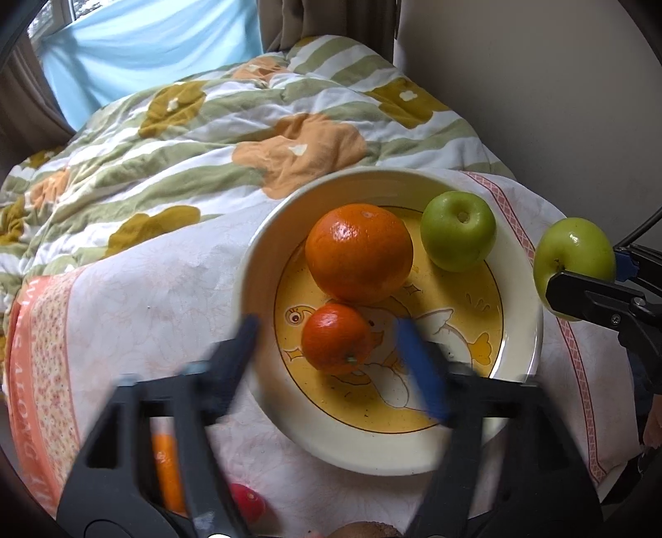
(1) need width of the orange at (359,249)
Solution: 5.8 centimetres
